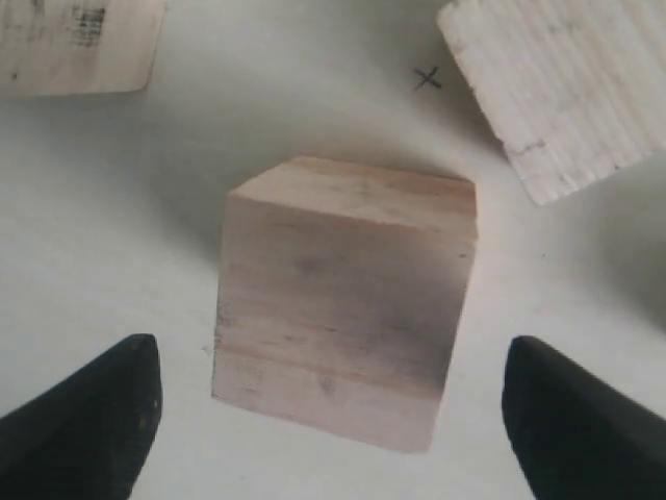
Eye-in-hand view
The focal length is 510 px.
1. Please find the distance between the largest cube at <348, 257> and the gripper's fingertips. Report lengths in millimeters.
The fingertips are 26 mm from the largest cube at <348, 257>.
